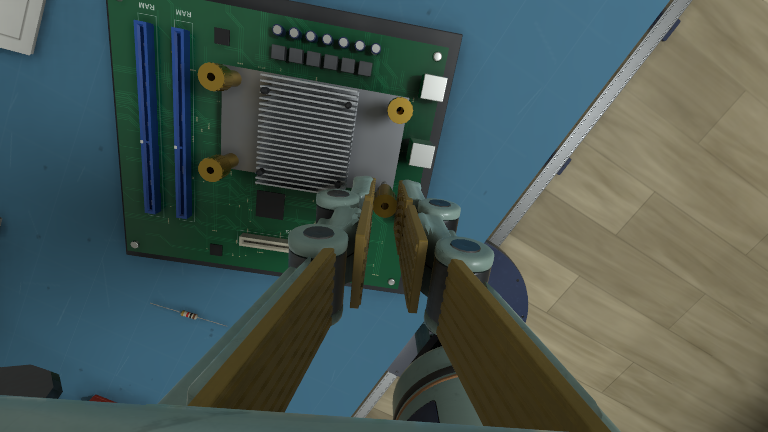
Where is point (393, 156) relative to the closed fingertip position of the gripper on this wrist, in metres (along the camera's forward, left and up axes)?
(0.056, -0.006, 0.043)

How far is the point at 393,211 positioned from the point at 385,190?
0.015 metres

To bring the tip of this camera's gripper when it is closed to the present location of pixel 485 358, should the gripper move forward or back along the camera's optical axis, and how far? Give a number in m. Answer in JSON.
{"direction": "back", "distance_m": 0.106}

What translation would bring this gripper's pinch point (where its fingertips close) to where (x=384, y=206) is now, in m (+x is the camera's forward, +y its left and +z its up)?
(0.023, 0.000, 0.006)

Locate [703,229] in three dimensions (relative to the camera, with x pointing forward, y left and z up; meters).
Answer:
(1.191, -1.078, -0.046)

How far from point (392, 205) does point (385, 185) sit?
3.1cm

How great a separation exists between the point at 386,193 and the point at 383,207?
11 millimetres

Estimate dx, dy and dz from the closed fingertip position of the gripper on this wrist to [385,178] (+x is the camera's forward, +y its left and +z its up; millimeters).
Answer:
(62, 0, 28)

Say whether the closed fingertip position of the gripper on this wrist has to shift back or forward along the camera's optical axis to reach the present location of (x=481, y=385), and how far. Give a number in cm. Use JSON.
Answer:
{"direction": "back", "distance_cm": 10.4}

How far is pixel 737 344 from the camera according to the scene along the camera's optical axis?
135.6cm

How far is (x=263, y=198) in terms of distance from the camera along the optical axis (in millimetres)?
280

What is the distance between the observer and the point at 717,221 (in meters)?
1.182

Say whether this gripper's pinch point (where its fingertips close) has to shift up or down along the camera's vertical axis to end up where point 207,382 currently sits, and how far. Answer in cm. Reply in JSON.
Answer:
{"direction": "down", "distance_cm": 2.9}

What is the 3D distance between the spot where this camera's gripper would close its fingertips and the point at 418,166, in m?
0.064

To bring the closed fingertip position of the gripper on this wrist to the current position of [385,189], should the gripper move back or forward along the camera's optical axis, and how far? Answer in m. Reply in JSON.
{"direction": "forward", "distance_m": 0.024}

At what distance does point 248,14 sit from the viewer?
0.238 metres

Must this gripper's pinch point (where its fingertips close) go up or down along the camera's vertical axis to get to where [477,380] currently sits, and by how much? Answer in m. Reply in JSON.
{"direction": "down", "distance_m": 0.046}

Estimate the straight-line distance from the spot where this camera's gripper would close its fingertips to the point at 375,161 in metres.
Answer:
0.070

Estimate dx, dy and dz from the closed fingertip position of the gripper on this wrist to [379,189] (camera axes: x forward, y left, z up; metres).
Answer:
(0.027, 0.004, 0.017)

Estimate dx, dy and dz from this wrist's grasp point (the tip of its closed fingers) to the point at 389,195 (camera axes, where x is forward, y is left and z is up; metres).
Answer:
(0.014, -0.003, 0.012)
